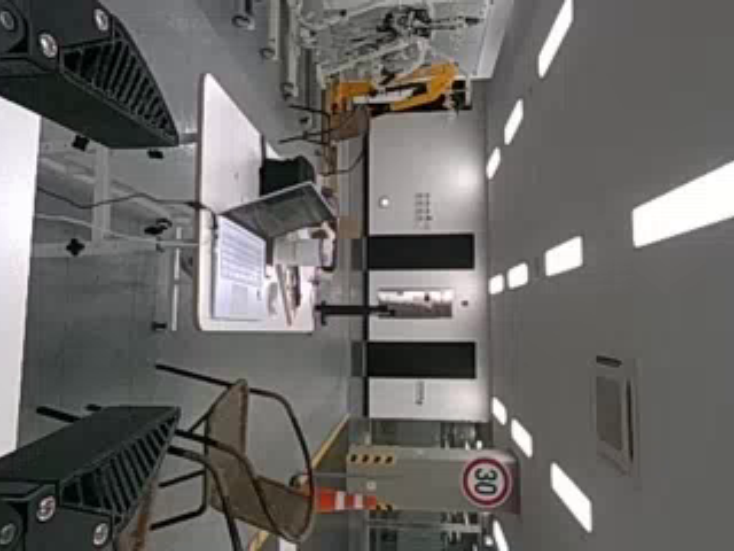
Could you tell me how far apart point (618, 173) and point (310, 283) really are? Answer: 292.6 centimeters.
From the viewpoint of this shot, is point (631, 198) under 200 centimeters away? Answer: No.
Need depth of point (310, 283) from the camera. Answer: 209.8 centimeters.
